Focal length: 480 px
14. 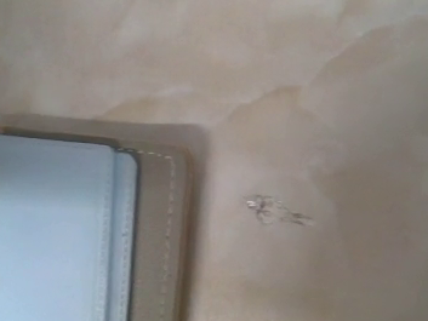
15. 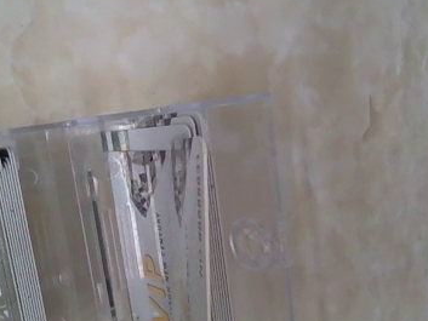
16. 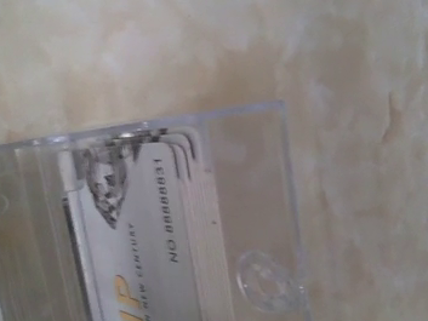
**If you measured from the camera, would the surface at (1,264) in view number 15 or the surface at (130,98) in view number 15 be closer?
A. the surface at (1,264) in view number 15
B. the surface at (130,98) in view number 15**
A

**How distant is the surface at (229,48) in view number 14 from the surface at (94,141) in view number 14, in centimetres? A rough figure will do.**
5 cm.

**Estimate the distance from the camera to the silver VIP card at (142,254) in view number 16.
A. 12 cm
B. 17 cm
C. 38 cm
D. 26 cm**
A

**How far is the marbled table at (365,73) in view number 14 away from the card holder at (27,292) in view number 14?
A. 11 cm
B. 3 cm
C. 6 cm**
A

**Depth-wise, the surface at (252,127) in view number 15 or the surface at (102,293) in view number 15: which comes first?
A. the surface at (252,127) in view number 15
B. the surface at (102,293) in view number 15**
B

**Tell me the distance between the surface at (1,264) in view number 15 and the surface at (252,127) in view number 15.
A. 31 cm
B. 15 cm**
B

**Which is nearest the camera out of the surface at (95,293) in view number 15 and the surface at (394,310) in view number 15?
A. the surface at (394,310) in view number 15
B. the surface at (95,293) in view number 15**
B

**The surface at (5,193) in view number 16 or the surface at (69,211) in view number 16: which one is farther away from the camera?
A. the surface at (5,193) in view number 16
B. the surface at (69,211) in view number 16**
A

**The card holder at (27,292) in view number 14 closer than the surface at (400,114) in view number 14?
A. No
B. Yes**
A

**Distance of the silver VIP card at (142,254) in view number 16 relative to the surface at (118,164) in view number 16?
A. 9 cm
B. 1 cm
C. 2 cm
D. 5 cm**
C

